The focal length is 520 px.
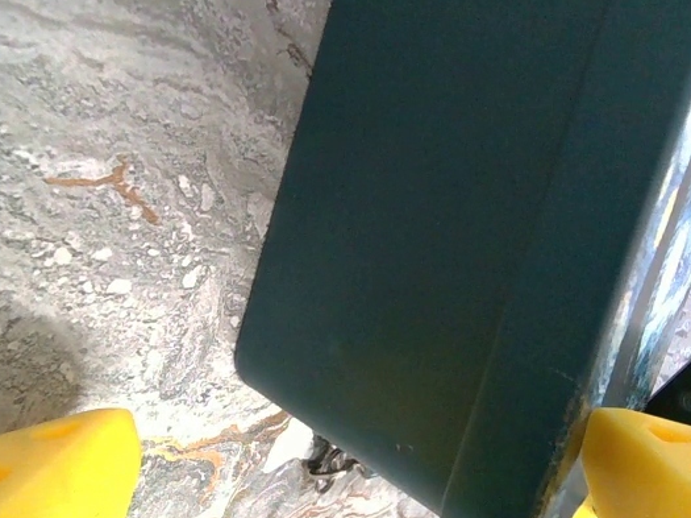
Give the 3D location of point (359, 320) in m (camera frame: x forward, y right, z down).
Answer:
(0.104, 0.003, 0.012)

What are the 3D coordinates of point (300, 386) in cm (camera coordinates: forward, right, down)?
(11.4, -1.0, 2.8)

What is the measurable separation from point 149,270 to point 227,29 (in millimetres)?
48

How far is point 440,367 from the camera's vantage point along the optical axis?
0.306 ft

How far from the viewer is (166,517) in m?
0.125

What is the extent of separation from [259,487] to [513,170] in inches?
4.62

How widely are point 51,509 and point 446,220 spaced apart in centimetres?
7.3

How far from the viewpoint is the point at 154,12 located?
8.5 centimetres

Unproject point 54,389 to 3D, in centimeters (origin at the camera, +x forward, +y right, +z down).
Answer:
(9.3, -5.2, 2.3)

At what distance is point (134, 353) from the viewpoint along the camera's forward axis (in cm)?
10.4

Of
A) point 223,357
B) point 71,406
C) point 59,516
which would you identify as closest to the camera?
point 59,516

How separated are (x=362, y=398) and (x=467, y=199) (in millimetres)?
45

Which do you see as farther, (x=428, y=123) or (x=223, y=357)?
(x=223, y=357)

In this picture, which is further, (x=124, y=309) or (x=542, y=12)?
(x=124, y=309)

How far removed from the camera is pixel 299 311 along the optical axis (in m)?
0.113

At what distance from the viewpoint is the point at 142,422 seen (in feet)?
0.363

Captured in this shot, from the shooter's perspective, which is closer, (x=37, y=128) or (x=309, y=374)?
(x=37, y=128)

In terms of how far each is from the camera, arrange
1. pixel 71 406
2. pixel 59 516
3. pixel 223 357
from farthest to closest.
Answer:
1. pixel 223 357
2. pixel 71 406
3. pixel 59 516

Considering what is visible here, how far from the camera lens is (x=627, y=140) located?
2.79 inches

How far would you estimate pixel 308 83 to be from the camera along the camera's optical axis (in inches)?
4.58

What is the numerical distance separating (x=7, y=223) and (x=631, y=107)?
3.67 inches

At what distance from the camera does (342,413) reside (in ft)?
0.351
